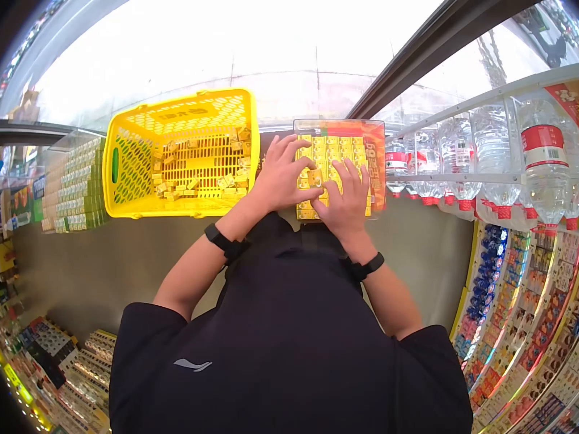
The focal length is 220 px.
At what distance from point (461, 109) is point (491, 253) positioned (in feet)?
4.17

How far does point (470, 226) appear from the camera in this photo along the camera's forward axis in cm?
131.5

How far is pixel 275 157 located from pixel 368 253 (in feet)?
0.83

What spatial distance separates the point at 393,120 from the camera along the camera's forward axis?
48.44 inches

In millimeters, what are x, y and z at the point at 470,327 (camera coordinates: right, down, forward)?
(1443, 886, 1170)

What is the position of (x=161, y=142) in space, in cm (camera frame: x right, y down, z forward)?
(-48.7, -28.3, 70.3)

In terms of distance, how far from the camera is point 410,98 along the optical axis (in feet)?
3.68

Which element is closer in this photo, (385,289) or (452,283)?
(385,289)

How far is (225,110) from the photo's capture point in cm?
55.2

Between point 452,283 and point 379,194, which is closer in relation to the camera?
point 379,194

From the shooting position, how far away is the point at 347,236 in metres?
0.41

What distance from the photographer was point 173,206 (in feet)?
2.23

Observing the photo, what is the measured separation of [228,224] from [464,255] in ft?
6.28

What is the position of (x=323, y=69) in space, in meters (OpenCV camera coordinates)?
(0.206, -0.995, 1.246)

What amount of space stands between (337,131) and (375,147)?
0.14 metres

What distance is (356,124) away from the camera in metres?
0.66

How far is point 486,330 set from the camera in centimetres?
99.2

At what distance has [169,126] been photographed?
0.62 meters

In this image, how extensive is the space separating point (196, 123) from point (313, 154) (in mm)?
390

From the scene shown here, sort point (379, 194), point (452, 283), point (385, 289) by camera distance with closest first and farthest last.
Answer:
point (385, 289), point (379, 194), point (452, 283)

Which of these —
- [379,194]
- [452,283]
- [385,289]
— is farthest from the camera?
[452,283]

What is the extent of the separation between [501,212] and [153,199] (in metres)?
1.11
